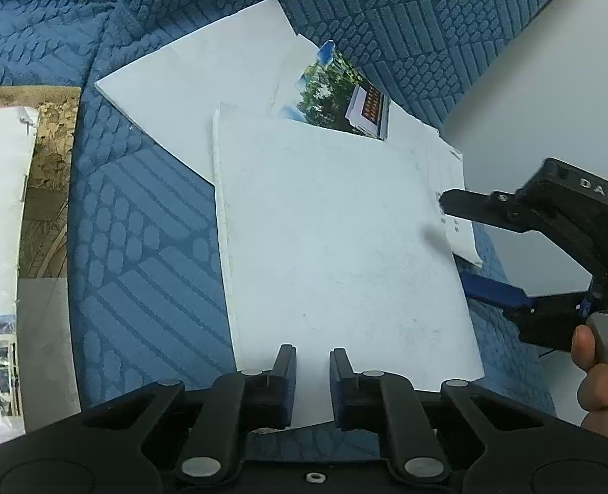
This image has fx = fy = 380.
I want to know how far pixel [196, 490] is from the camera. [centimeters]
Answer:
Approximately 5.3 centimeters.
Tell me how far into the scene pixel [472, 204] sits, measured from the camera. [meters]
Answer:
Approximately 0.195 meters.
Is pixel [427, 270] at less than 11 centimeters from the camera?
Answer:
No.
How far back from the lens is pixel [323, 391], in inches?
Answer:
Approximately 7.0 inches.
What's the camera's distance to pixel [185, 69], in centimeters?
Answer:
Approximately 24.5 centimeters.
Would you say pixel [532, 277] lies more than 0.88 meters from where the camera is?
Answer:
No.
